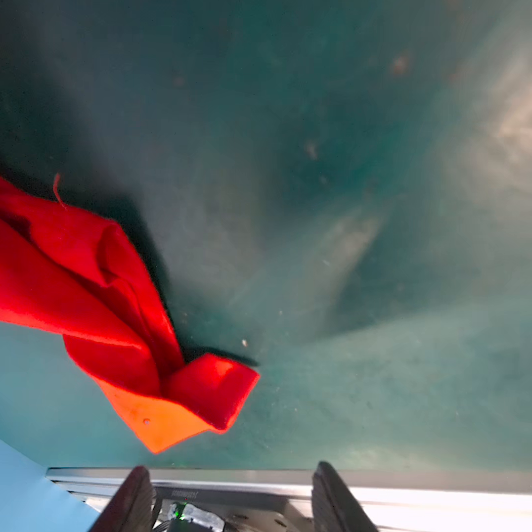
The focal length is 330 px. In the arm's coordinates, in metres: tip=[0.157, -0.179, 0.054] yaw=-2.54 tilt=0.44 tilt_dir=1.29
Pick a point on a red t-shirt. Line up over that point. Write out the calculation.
Red t-shirt: pixel (171, 399)
Going straight down, the gripper lands at: (269, 332)
Offset right in the image ≈ -0.027 m
Offset up in the image ≈ -0.009 m
Image right, in the arm's axes = (cos(yaw), sin(yaw)) = (cos(-2.54), sin(-2.54)) = (-0.824, -0.566)
Image up, in the arm's axes = (-sin(yaw), cos(yaw)) = (0.566, -0.824)
Move = offset right × image right + offset up × image up = -0.027 × (-0.824, -0.566) + (-0.009) × (0.566, -0.824) = (0.017, 0.023) m
New position = tip + move = (0.157, -0.179) + (0.017, 0.023) = (0.174, -0.156) m
Distance to move = √(0.017² + 0.023²) = 0.029 m
Lined up before moving (within 0.02 m)? 0.029 ≥ 0.02, so no
